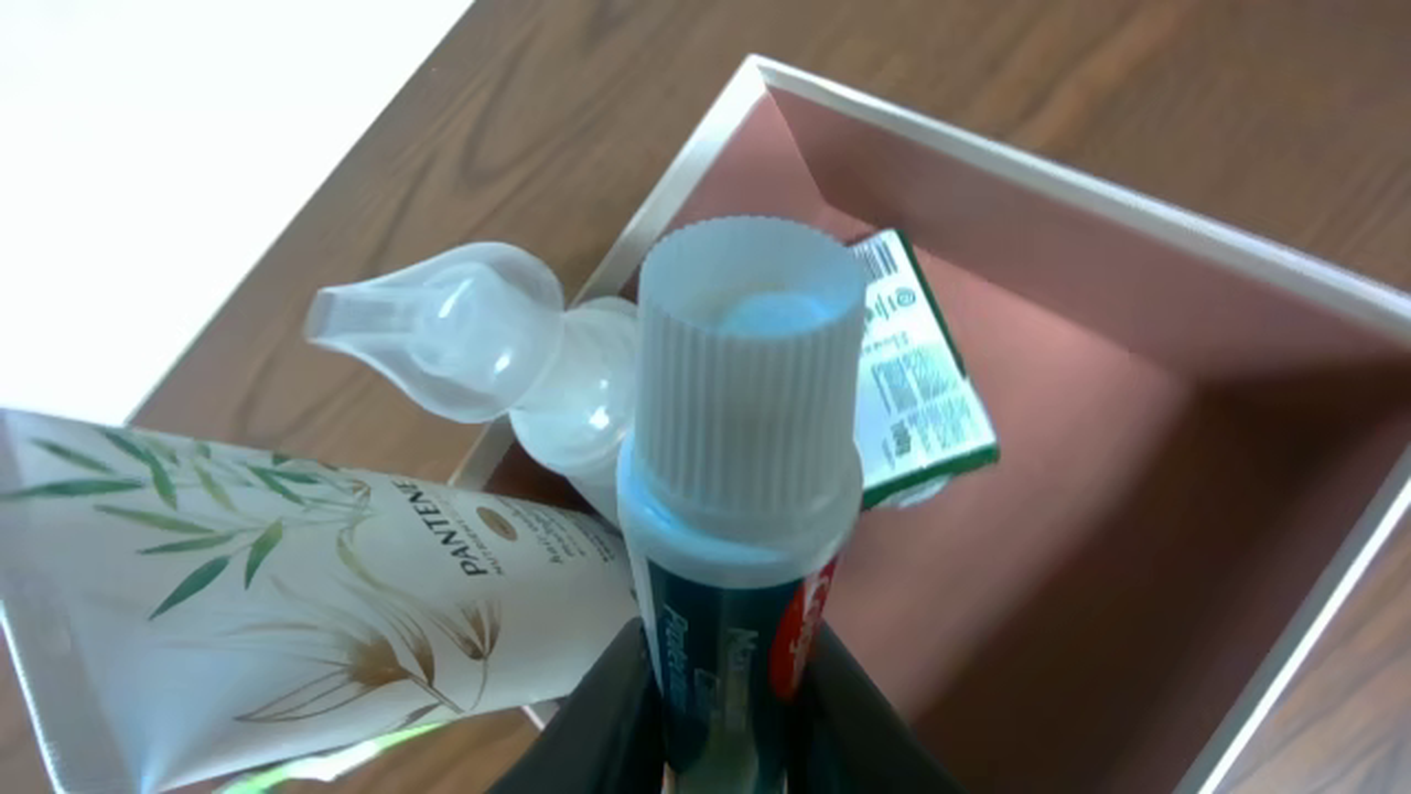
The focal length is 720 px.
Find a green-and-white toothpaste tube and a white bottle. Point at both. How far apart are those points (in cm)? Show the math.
Green-and-white toothpaste tube: at (272, 605), depth ≈ 10.8 cm
White bottle: at (457, 323), depth ≈ 13.4 cm
Gap across the image ≈ 4.9 cm
Depth gap = 13.4 - 10.8 = 2.6 cm
Straight-line distance = √(gap across the image² + depth gap²) = √(4.9² + 2.6²) = 5.5 cm
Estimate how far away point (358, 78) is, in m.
0.422
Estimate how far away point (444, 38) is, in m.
0.437
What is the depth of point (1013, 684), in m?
0.222
